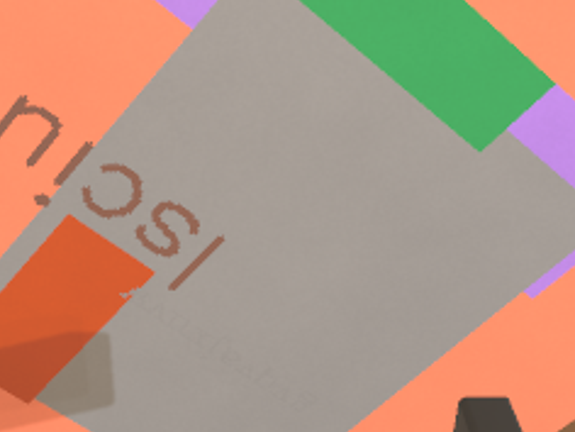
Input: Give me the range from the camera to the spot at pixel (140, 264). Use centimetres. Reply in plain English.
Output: The depth of the spot at pixel (140, 264) is 17 cm.
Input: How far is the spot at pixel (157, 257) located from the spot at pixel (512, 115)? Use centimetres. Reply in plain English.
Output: A straight line from the spot at pixel (157, 257) to the spot at pixel (512, 115) would be 7 cm long.
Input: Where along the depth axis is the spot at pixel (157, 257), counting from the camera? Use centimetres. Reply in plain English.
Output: The spot at pixel (157, 257) sits 17 cm from the camera.
